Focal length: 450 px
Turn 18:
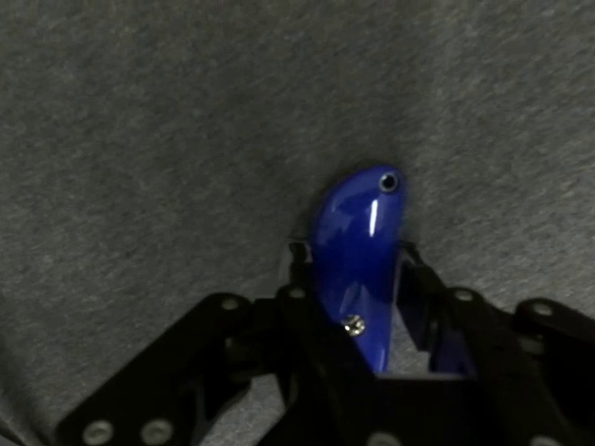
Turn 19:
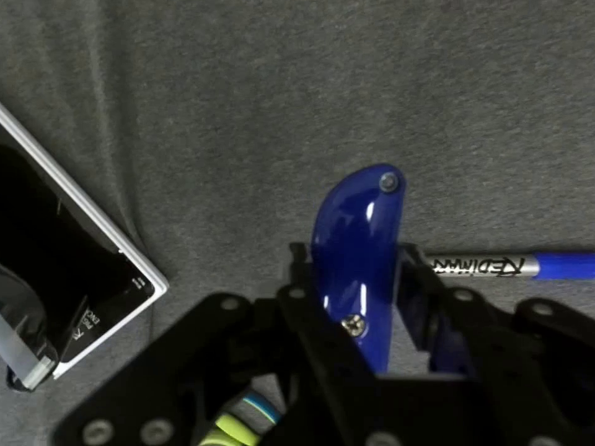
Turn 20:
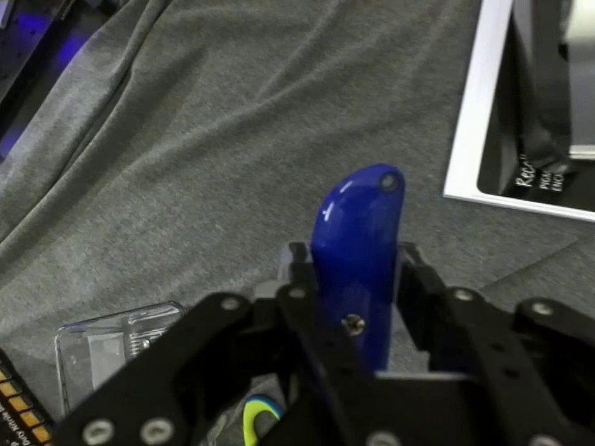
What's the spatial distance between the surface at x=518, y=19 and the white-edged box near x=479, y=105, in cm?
5.8

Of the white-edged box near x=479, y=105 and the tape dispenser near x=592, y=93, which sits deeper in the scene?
white-edged box

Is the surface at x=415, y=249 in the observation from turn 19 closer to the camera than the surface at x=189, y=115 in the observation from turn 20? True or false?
True.

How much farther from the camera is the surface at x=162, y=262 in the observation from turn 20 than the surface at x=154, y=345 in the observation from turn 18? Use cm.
28.1

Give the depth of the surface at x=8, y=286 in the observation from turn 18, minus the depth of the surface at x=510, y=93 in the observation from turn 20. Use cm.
-15.7

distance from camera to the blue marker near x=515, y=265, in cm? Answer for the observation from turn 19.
28.9

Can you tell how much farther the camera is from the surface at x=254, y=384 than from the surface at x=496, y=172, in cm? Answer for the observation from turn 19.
5.5

